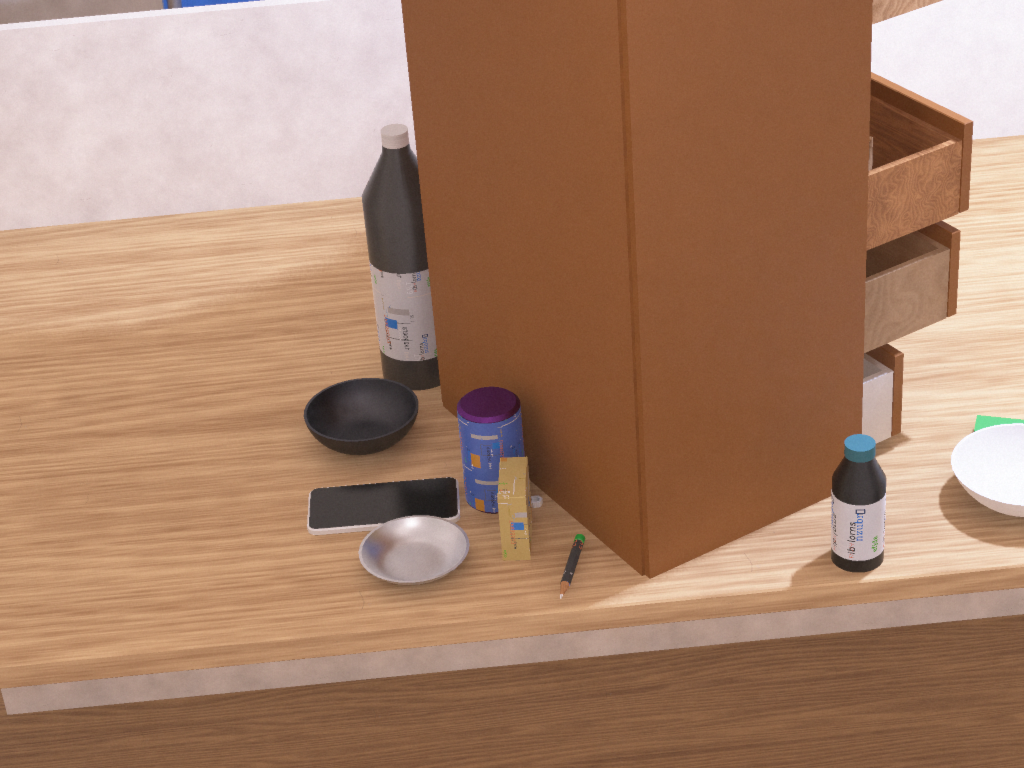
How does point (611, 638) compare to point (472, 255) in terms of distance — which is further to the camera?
point (611, 638)

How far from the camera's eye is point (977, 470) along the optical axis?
221.2 cm

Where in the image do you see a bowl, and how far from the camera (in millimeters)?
(414,549), 2178 millimeters

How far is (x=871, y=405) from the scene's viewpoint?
222.8cm

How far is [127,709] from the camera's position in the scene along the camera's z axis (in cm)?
328.9

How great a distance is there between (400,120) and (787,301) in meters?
0.90

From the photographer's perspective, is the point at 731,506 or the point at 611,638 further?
the point at 611,638

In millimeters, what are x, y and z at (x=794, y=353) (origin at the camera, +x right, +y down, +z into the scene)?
(279, -30, 2088)

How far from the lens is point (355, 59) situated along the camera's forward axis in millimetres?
2754

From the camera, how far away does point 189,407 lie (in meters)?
2.44

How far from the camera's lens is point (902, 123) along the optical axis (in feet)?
7.17

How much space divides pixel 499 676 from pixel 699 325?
1.41 metres

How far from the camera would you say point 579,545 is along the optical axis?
2156 mm

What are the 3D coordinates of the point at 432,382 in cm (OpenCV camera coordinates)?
(-9.2, -0.2, 243.9)

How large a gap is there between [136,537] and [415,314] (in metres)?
0.40

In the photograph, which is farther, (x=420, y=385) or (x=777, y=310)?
(x=420, y=385)

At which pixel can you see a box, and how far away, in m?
[515, 508], 2.121 m

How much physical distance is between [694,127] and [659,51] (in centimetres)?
9.1

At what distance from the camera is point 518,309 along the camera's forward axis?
7.075 ft
